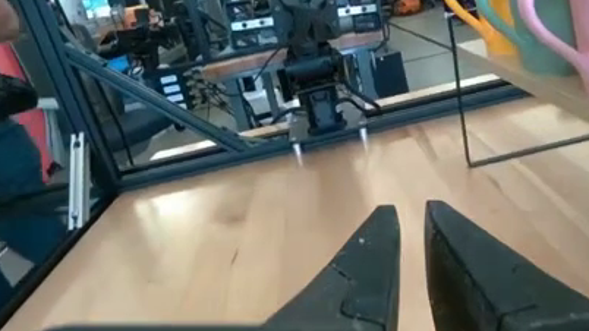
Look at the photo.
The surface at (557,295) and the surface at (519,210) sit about 417 mm from each other.
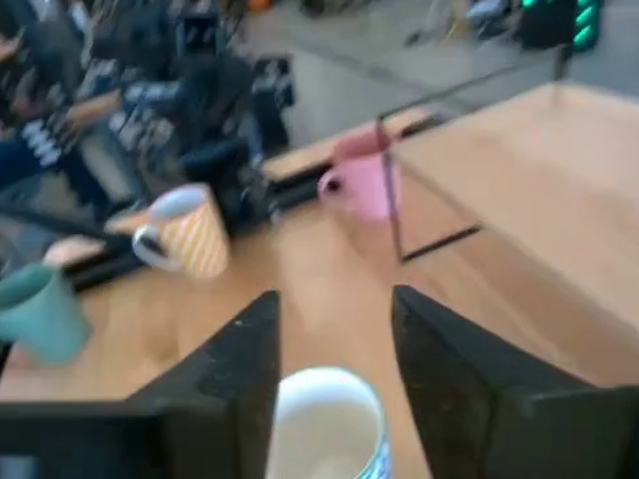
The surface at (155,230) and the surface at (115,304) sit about 134 mm from each other.
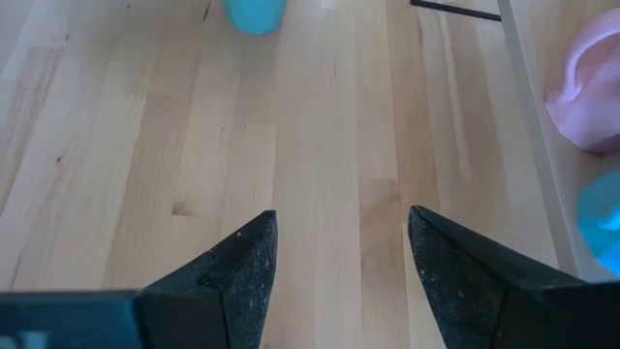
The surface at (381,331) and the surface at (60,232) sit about 306 mm from each other.
